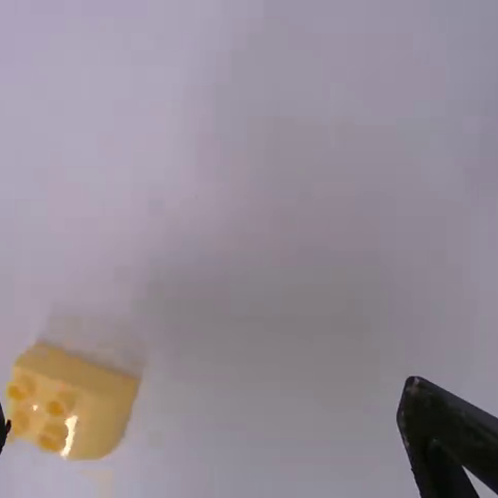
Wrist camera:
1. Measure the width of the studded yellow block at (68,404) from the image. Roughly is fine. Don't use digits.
Forty-nine millimetres
